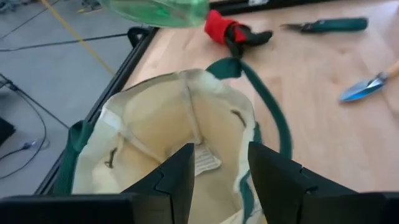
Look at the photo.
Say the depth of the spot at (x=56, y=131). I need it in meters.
~1.791 m
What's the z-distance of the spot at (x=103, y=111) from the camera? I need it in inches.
~8.1 in
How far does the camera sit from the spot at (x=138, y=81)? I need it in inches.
~18.7 in
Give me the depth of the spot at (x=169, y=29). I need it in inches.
~24.4 in
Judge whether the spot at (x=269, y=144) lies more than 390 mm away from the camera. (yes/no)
no
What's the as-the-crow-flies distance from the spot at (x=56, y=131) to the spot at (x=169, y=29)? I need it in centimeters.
~172.9 cm
